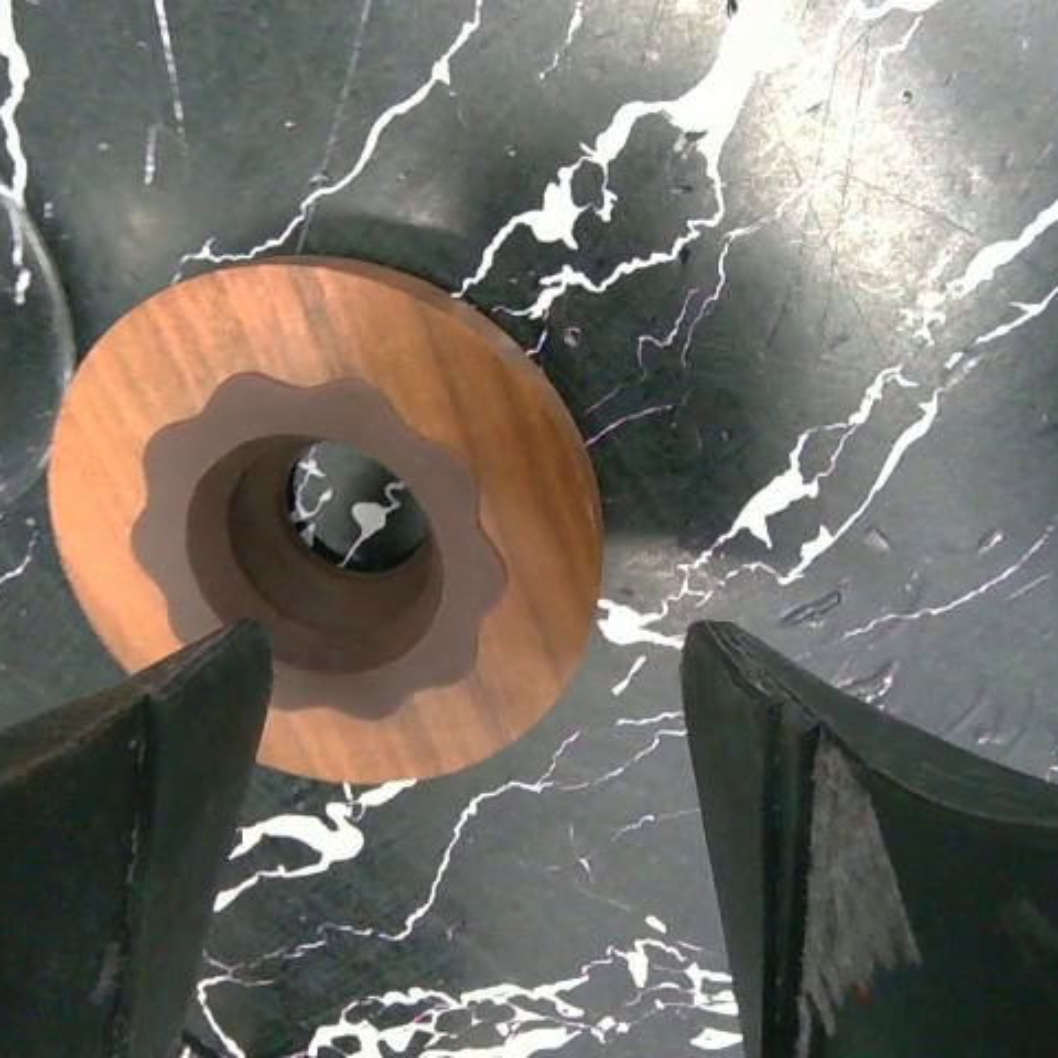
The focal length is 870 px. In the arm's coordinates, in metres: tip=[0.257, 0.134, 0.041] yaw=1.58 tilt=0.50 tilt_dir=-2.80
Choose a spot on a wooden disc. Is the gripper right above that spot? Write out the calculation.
Wooden disc: pixel (419, 666)
Where the gripper would land: (477, 627)
Gap right in the picture ≈ -0.011 m
Gap up in the picture ≈ -0.009 m
Picture right, in the arm's axes = (cos(yaw), sin(yaw)) = (cos(1.58), sin(1.58)) = (-0.009, 1.000)
Picture up, in the arm's axes = (-sin(yaw), cos(yaw)) = (-1.000, -0.009)
Move = gap right × picture right + gap up × picture up = -0.011 × (-0.009, 1.000) + (-0.009) × (-1.000, -0.009) = (0.009, -0.011) m
Target = tip + move = (0.257, 0.134) + (0.009, -0.011) = (0.266, 0.123) m
Distance to move = √(0.009² + (-0.011)²) = 0.014 m
Lined up (within 0.02 m)? 0.014 < 0.02, so yes
